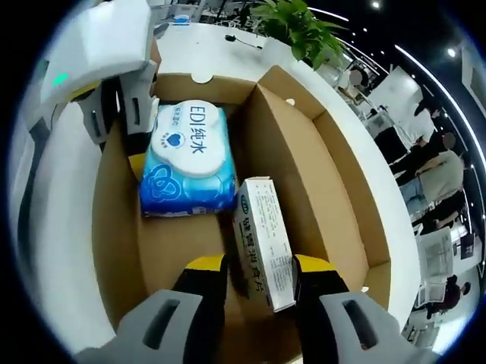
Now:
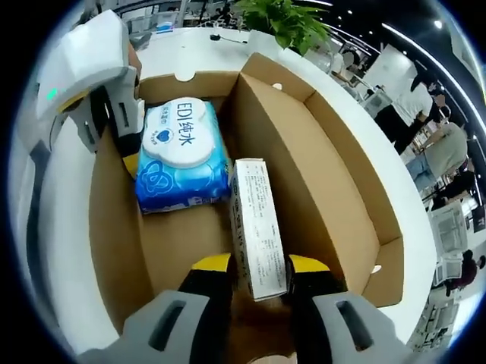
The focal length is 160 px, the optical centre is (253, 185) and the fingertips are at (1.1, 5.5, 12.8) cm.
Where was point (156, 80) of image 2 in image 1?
[171, 77]
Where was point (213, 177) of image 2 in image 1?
[222, 190]
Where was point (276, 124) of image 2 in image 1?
[288, 143]
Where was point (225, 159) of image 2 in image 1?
[233, 172]
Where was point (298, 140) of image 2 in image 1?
[307, 163]
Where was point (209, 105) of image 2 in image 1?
[222, 111]
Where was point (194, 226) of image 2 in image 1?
[195, 234]
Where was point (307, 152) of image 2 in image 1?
[314, 175]
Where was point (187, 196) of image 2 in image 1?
[193, 205]
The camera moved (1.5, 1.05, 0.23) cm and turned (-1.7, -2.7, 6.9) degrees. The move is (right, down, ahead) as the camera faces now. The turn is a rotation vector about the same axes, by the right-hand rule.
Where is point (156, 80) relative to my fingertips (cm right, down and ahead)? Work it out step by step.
In image 1: (171, 77)
Lens distortion: too large to triangulate
Estimated depth ~ 14.1 cm
Right of the camera ~ -12.2 cm
Down from the camera ~ -13.1 cm
Offset = (right, down, depth) - fingertips = (-12.2, -13.1, 14.1) - (1.1, 5.5, 12.8) = (-13.3, -18.6, 1.3) cm
Between the fingers? no
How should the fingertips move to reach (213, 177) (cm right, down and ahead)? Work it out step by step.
In image 1: (222, 190)
Lens distortion: small
Corrected for the turn = (222, 190) rotated by (1.7, 2.7, -6.9) degrees = (230, 188)
Disparity in x = 230 - 213 = 17 px
Pixels from centre = 230 - 253 = -23 px
Depth = (focal length * move right - pixels from centre * move ahead) / disparity = (160 * 1.5 - (-23) * 0.23) / 17 = (240 - (-5.29)) / 17 = 245.29 / 17 = 14.4 cm
Right of the camera = (x - centre x) * depth / focal length = (213 - 253) * 14.4 / 160 = -3.6 cm
Down from the camera = (y - centre y) * depth / focal length = (177 - 185) * 14.4 / 160 = -0.7 cm
Offset = (right, down, depth) - fingertips = (-3.6, -0.7, 14.4) - (1.1, 5.5, 12.8) = (-4.7, -6.2, 1.6) cm
Between the fingers? no
